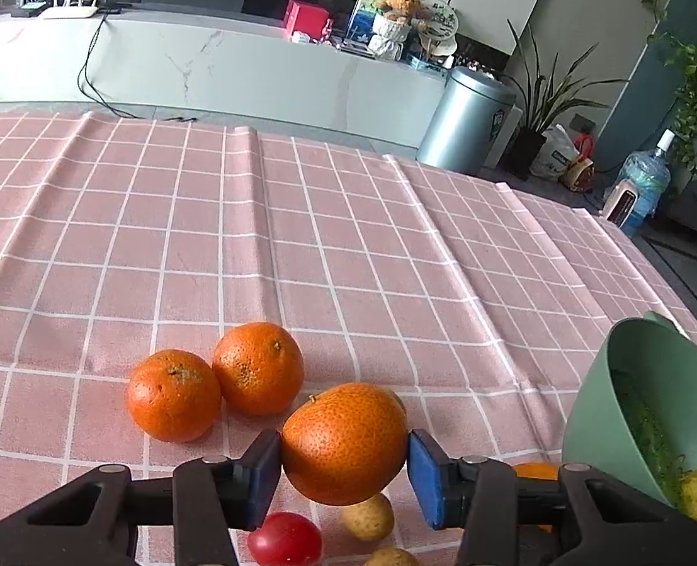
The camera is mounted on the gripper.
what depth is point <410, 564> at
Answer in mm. 168 mm
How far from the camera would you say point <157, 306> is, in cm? 26.4 cm
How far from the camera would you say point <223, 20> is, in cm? 147.6 cm
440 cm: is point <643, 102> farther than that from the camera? no
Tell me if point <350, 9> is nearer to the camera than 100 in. yes
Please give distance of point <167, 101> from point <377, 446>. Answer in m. 1.625 m
